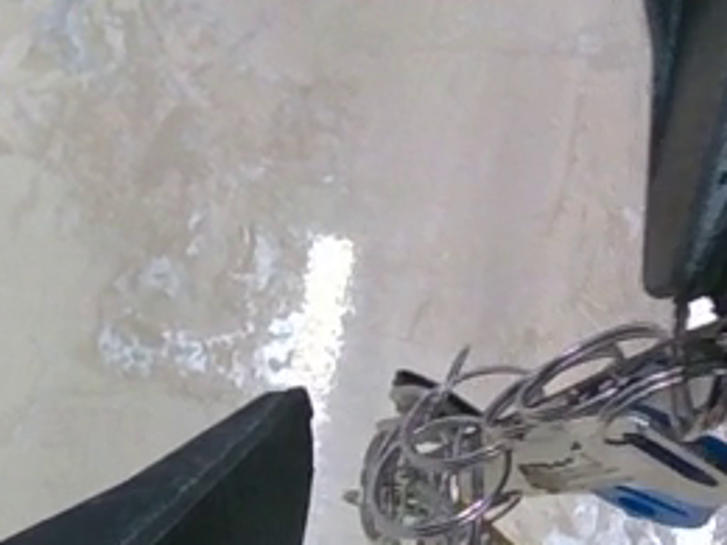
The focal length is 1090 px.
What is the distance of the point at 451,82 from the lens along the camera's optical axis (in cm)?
47.3

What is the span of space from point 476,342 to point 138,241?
5.44 inches

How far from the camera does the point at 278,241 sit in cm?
45.0

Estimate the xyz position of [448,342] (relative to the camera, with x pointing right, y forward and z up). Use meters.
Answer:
(0.034, 0.432, -0.027)

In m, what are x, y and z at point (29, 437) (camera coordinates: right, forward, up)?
(-0.118, 0.428, -0.059)

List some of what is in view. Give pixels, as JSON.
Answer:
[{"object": "keys", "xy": [571, 462]}]

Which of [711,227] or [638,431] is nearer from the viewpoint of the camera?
[711,227]

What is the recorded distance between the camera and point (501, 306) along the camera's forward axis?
0.44 m

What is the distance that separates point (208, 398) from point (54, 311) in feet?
0.22

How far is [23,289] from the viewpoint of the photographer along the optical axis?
44.8 cm

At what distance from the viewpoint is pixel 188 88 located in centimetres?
47.6

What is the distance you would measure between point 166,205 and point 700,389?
1.139 feet

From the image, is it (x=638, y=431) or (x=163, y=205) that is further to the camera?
(x=163, y=205)

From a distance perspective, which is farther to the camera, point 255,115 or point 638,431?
point 255,115

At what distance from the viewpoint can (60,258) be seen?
0.45 metres

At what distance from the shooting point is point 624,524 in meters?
0.40

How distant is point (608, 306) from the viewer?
1.424 ft

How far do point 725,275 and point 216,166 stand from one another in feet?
1.20
